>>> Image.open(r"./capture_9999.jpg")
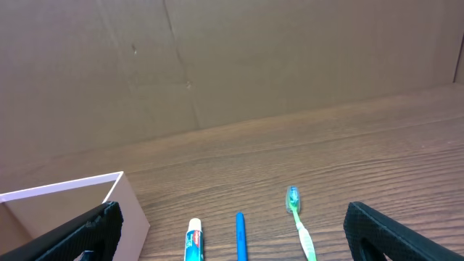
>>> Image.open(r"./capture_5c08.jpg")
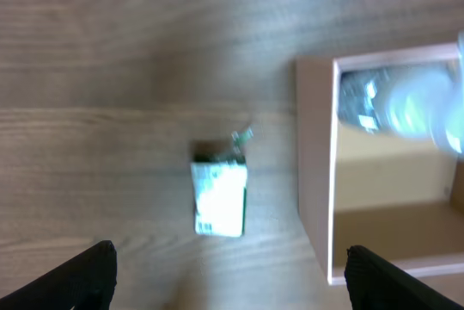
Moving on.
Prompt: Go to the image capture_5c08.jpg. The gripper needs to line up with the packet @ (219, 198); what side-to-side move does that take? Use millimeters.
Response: left: 15 millimeters

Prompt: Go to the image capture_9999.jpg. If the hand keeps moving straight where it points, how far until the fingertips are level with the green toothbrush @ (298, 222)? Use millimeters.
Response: 153 millimeters

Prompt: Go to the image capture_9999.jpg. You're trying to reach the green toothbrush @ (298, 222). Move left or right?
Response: right

